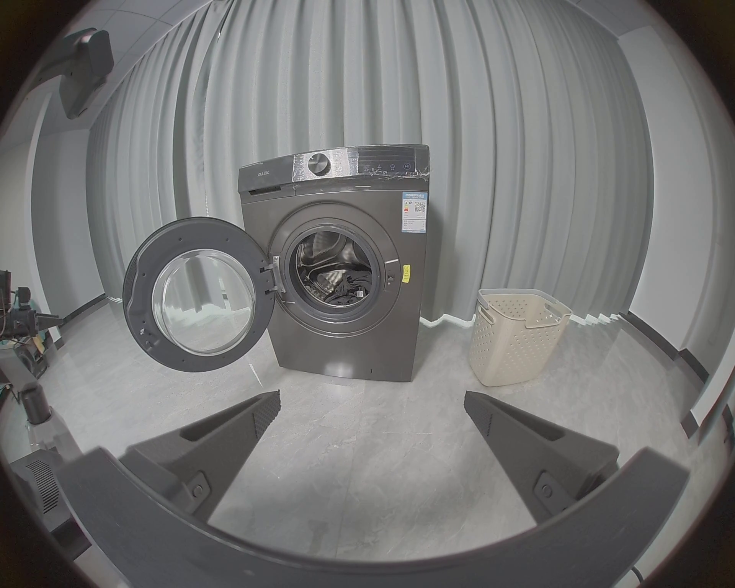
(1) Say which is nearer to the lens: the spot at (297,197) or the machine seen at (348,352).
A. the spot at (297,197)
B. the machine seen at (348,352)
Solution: A. the spot at (297,197)
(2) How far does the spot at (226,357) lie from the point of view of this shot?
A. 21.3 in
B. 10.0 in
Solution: A. 21.3 in
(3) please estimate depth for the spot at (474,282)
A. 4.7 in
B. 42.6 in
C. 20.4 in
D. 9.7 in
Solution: B. 42.6 in
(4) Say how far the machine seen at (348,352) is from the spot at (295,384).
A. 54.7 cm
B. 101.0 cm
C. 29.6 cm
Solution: C. 29.6 cm
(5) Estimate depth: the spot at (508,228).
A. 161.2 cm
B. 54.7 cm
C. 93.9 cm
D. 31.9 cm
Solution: C. 93.9 cm
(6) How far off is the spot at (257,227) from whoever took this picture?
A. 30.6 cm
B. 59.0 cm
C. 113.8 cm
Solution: B. 59.0 cm
